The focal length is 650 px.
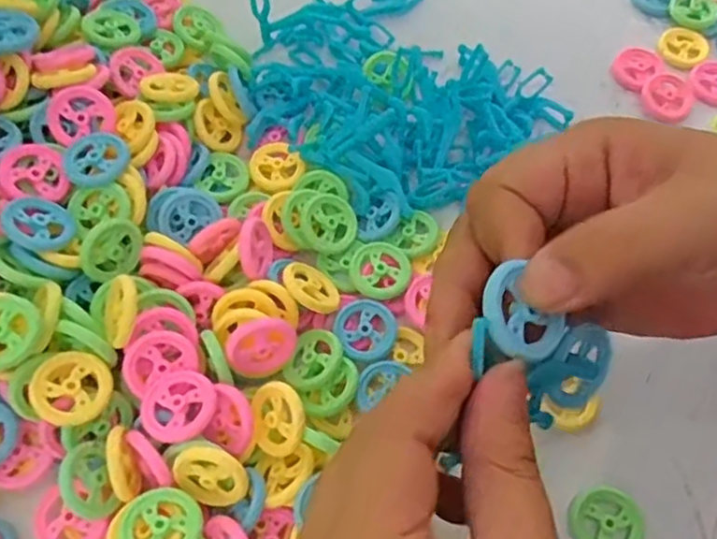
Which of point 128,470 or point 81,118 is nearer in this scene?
point 128,470

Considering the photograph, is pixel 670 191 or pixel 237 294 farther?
pixel 237 294

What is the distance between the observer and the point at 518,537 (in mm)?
164

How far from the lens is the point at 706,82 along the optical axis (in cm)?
38.4

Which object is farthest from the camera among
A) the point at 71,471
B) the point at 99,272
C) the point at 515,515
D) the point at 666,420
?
the point at 666,420

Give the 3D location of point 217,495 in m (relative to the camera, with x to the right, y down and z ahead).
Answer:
(-0.056, 0.089, 0.255)

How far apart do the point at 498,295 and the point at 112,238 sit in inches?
7.08

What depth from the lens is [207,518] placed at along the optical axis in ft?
0.827

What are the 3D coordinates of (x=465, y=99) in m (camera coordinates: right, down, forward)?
(0.058, -0.093, 0.354)

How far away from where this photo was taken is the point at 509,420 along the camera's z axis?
17.8cm

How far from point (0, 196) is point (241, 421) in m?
0.149

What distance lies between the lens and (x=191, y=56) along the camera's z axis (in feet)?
1.252

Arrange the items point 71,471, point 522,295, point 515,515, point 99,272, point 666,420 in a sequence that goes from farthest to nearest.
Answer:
1. point 666,420
2. point 99,272
3. point 71,471
4. point 522,295
5. point 515,515

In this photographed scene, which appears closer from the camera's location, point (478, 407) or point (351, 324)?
point (478, 407)

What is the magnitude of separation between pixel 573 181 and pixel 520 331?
0.175 feet

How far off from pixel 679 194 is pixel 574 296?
43mm

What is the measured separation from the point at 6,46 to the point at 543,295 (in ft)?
0.879

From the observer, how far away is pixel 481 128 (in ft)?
1.151

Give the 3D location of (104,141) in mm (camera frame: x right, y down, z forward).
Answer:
(-119, -60, 304)

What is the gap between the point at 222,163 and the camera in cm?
34.1

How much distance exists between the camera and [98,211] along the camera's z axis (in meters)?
0.294

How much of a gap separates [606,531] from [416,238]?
0.157 meters

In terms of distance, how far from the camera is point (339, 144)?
33.0 centimetres
